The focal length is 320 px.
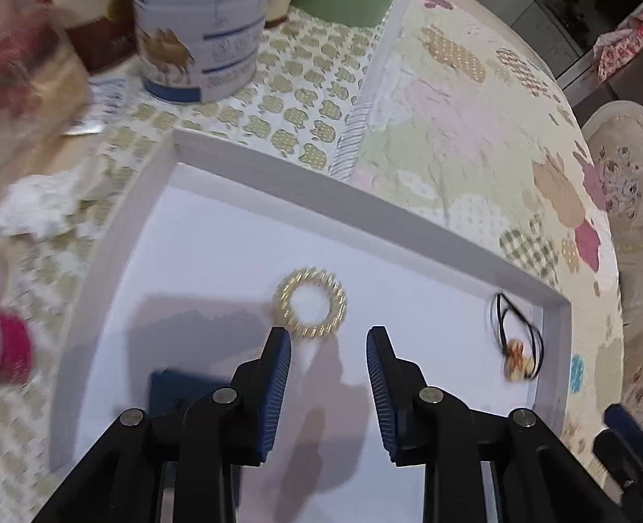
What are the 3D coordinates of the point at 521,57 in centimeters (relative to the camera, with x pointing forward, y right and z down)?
(43.7, 40.1, -41.0)

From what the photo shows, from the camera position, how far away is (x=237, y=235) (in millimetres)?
180

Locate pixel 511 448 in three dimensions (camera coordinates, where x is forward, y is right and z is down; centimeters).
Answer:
(5.6, 4.6, 4.6)

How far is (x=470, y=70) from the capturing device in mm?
329

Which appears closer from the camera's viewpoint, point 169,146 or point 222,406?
point 222,406

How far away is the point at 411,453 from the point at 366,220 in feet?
0.491

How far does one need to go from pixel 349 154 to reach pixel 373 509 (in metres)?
0.248

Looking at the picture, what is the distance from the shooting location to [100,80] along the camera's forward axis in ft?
0.595

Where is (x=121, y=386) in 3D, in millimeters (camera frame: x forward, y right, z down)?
(137, -110, 69)

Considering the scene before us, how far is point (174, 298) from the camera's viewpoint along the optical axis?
0.524 ft

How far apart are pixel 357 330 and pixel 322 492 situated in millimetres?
103

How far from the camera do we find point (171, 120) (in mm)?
190

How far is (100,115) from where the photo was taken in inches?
6.86

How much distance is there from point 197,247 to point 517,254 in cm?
26.4

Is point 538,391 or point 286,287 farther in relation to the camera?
point 538,391

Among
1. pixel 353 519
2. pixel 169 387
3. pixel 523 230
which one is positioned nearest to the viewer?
pixel 169 387

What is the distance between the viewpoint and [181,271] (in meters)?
0.165

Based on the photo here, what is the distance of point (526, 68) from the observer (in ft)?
1.392

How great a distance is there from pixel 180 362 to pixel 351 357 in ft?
0.319

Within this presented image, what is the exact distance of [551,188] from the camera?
0.307 m

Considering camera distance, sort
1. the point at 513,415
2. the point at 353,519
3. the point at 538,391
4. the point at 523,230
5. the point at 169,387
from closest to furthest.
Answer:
1. the point at 513,415
2. the point at 169,387
3. the point at 353,519
4. the point at 538,391
5. the point at 523,230

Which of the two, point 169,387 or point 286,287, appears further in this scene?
point 286,287

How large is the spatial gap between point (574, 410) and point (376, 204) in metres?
0.310
